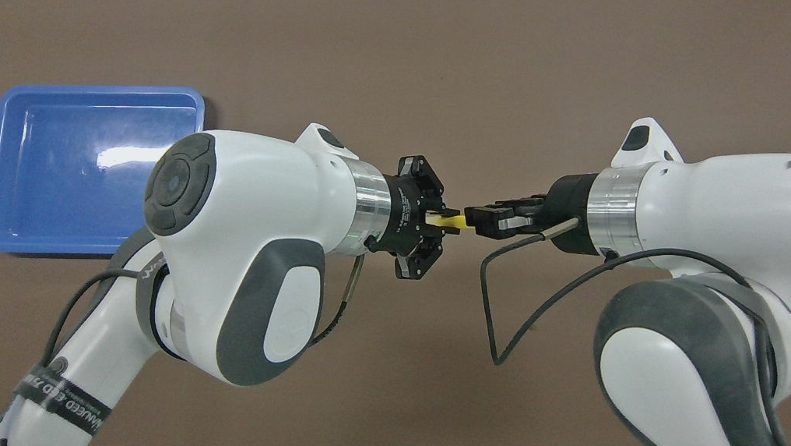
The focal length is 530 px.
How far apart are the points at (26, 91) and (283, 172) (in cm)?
76.9
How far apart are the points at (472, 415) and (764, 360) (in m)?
0.59
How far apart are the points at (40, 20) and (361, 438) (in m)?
0.89
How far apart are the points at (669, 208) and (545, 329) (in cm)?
50.8
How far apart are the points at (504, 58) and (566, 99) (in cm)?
12.6
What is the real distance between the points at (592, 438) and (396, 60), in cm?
68.5
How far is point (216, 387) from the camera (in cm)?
82.4
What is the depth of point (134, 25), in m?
0.92
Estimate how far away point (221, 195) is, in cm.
33.8
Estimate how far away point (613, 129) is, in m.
0.90
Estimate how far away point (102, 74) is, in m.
0.90
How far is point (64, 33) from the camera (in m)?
0.91
